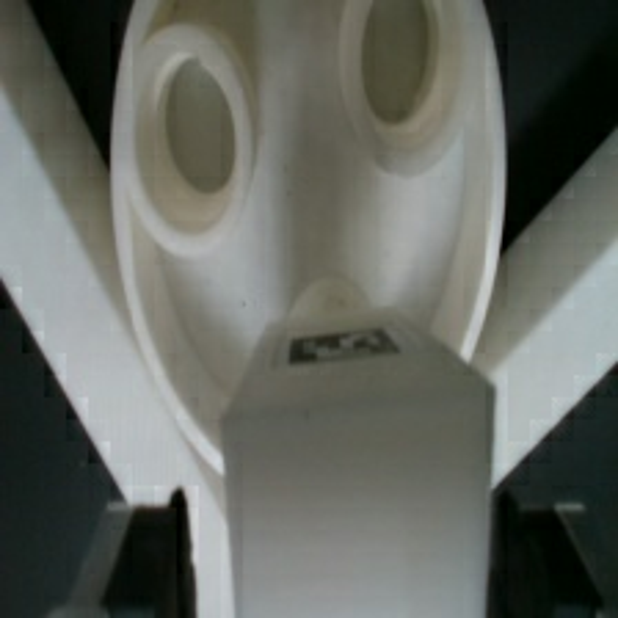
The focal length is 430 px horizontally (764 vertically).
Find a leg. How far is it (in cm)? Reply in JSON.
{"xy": [354, 456], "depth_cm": 5.9}
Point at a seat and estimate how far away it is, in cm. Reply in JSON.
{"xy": [277, 263], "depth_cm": 13.9}
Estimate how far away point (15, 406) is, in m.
0.152
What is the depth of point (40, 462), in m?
0.157
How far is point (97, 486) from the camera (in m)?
0.161
